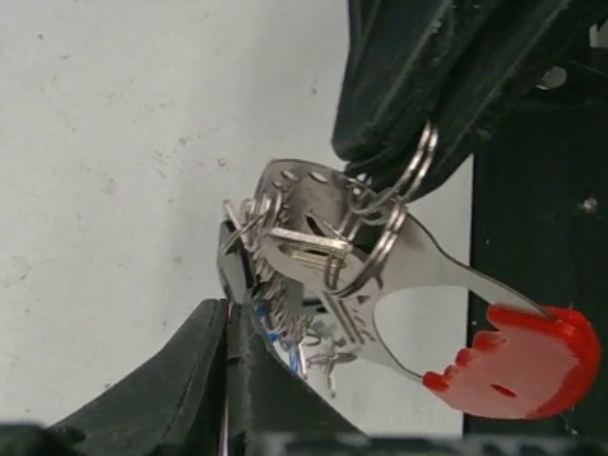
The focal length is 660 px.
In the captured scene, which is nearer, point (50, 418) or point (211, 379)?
point (211, 379)

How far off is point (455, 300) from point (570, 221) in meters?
0.099

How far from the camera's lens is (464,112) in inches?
4.61

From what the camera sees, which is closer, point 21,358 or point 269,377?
point 269,377

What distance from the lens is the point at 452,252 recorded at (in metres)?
0.448

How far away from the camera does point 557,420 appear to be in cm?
40.9

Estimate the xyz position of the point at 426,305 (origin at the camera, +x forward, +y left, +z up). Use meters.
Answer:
(0.434, -0.079, -0.050)

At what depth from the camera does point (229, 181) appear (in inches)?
18.22

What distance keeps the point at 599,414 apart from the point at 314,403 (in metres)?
0.380

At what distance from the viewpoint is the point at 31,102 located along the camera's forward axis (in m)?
0.482

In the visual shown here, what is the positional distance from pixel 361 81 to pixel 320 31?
409mm

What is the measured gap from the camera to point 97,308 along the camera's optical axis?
425 mm

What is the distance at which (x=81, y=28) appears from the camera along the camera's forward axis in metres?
0.509

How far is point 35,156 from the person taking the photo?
18.30 inches

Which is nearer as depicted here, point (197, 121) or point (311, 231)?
point (311, 231)

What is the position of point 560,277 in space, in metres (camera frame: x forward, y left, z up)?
(0.443, -0.167, -0.033)

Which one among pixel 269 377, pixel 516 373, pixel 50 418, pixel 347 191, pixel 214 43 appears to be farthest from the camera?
pixel 214 43

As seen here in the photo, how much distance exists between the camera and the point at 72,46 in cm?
50.2

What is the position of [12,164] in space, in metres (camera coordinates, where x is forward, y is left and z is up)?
(0.462, 0.212, 0.046)

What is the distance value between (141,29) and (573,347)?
450mm

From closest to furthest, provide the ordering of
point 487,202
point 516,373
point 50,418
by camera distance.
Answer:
point 516,373 < point 50,418 < point 487,202

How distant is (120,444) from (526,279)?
16.09 inches

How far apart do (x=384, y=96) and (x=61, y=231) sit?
37.8 centimetres
